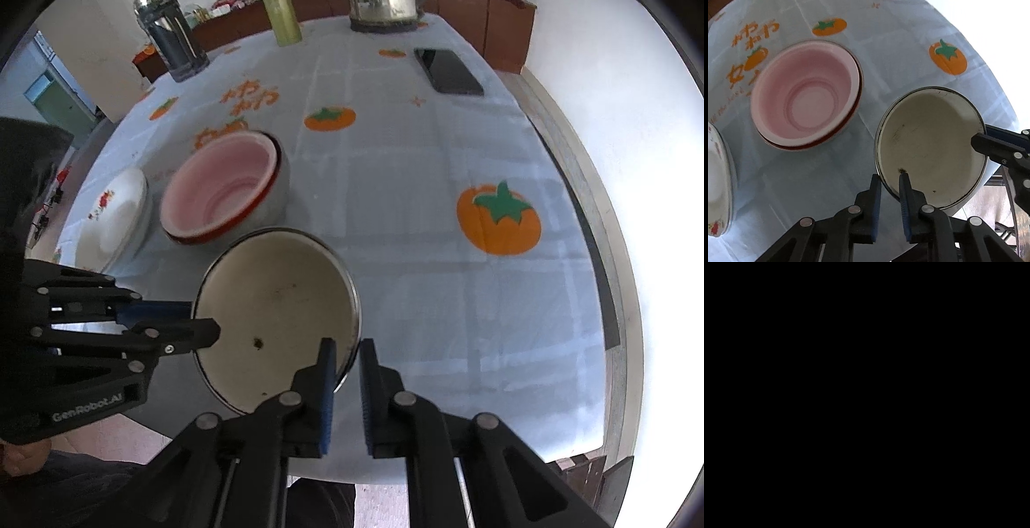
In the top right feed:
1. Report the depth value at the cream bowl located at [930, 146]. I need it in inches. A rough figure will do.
6 in.
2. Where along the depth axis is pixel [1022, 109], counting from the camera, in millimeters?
251 mm.
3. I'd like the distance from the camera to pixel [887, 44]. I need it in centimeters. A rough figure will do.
24 cm.
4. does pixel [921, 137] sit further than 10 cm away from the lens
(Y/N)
Y.
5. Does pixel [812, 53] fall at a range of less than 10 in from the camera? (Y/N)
Y.
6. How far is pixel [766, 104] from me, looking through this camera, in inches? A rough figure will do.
6 in.
